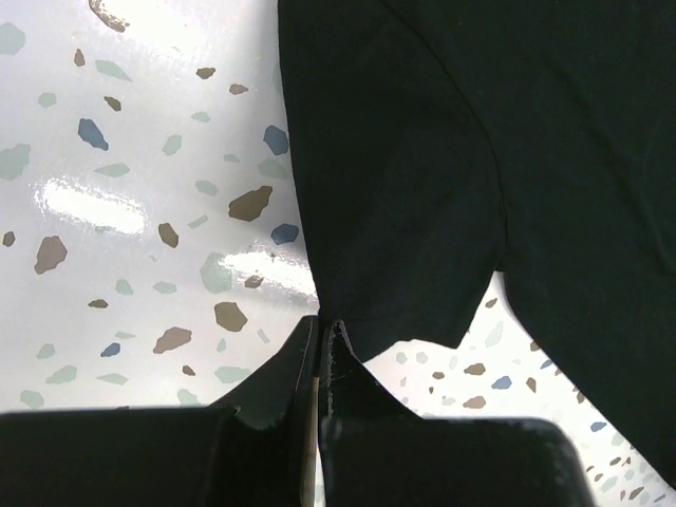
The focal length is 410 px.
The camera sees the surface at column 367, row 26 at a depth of 0.21 m.
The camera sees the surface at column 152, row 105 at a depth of 0.19 m.
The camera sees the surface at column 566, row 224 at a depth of 0.29 m.
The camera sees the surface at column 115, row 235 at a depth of 0.21 m.
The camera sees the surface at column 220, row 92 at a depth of 0.20 m.
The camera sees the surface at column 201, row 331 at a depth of 0.23 m.
